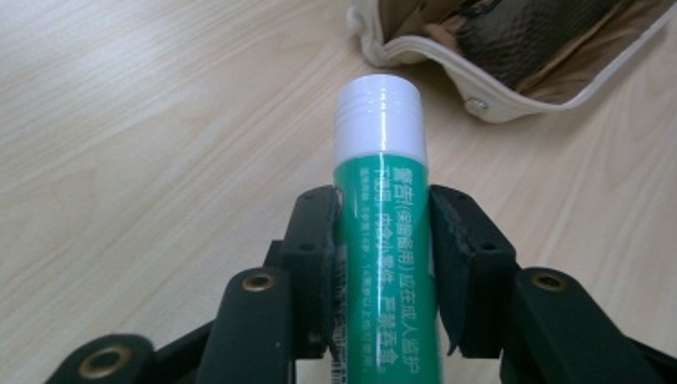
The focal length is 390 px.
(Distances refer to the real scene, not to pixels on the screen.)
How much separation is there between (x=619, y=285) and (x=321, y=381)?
0.414 ft

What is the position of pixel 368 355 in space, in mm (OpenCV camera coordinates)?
(6, 34, 81)

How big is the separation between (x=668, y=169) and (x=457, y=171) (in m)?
0.111

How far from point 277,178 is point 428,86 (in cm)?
9.9

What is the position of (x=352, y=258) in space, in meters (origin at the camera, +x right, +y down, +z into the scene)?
(0.003, 0.015, 0.090)

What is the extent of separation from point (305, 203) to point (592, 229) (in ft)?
0.470

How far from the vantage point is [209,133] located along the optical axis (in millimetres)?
183

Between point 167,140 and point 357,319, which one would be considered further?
point 167,140

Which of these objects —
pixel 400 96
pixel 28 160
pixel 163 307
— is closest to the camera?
pixel 400 96

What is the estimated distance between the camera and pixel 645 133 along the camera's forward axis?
0.206m

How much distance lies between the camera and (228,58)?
0.211 meters

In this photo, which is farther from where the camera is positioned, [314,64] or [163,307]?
[314,64]

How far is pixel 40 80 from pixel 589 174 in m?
0.272

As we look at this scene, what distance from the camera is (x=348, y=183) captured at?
0.329 feet

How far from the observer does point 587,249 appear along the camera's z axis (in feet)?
0.541

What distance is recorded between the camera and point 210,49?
0.701 ft

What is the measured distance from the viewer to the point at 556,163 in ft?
0.621

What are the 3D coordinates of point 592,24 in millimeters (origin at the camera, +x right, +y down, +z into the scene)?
(154, -101, 233)

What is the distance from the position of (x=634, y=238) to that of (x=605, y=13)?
0.151m

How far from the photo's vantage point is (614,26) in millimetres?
235

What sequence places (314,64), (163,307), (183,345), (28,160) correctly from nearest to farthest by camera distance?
1. (183,345)
2. (163,307)
3. (28,160)
4. (314,64)

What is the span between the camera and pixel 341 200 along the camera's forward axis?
0.100 meters
